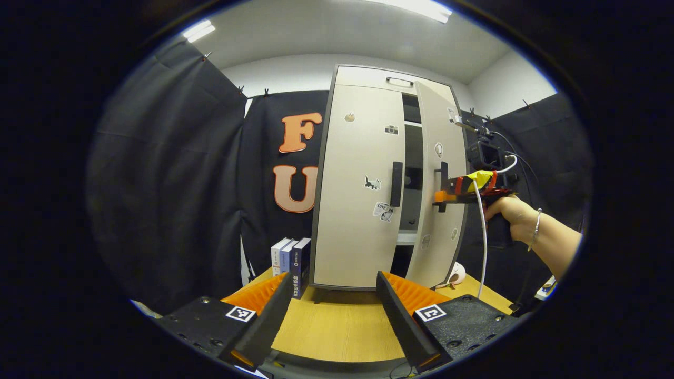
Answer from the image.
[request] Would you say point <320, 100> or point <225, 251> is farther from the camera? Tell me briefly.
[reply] Between point <225, 251> and point <320, 100>, the one that lies farther from the camera is point <320, 100>.
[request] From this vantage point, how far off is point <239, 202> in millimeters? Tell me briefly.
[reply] The camera is separated from point <239, 202> by 1040 mm.
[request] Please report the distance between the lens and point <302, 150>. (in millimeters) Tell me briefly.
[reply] Point <302, 150> sits 1036 mm from the camera.
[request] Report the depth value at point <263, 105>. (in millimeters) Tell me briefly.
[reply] Along the camera's viewing axis, point <263, 105> is 1057 mm out.
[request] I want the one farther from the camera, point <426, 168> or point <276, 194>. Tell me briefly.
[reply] Comparing point <426, 168> with point <276, 194>, the object at greater depth is point <276, 194>.
